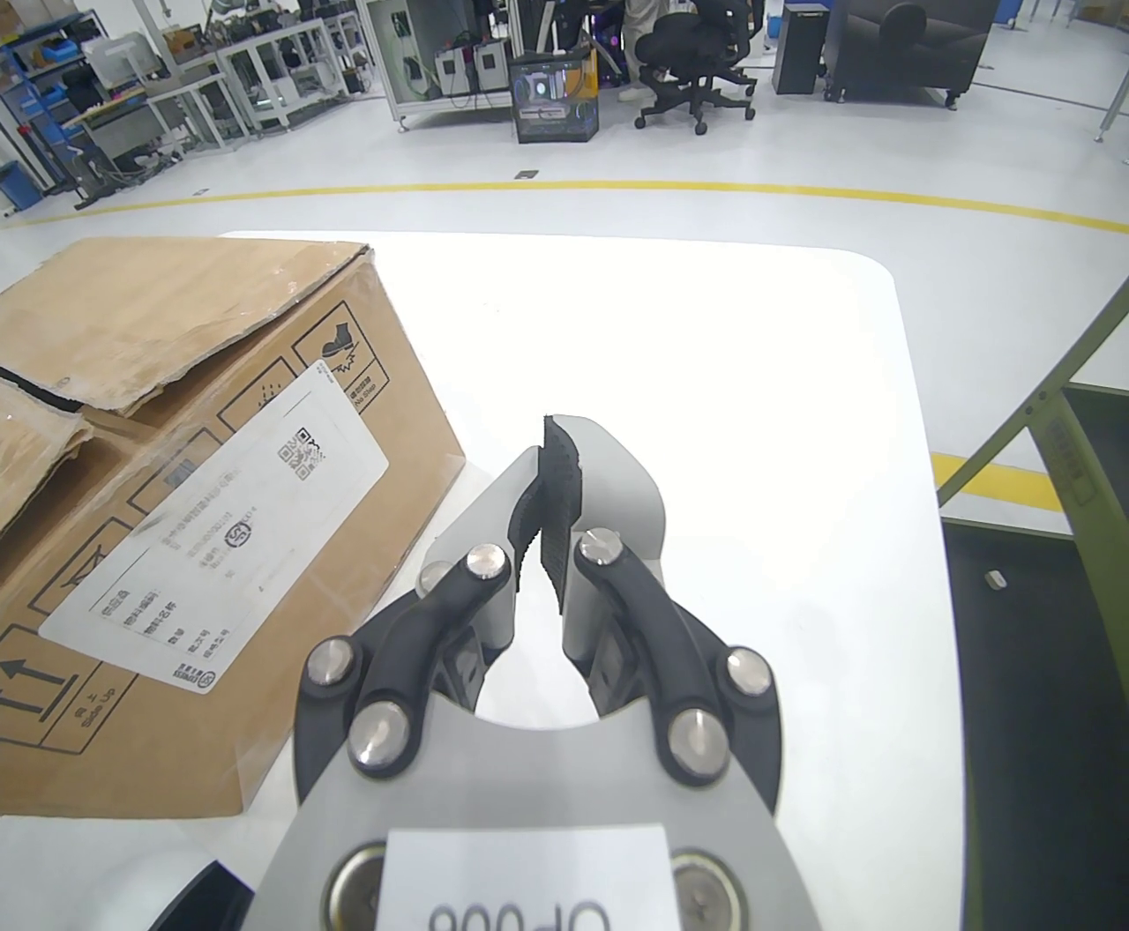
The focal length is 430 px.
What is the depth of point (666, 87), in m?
2.359
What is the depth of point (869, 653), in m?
0.201
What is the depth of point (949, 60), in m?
2.067
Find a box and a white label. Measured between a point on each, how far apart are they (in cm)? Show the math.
Box: at (166, 344), depth ≈ 15.2 cm
White label: at (174, 602), depth ≈ 14.7 cm
Difference across the image ≈ 9.5 cm
Depth difference = 15.2 − 14.7 = 0.5 cm
Total distance = √(difference across the image² + depth difference²) = √(9.5² + 0.5²) = 9.5 cm
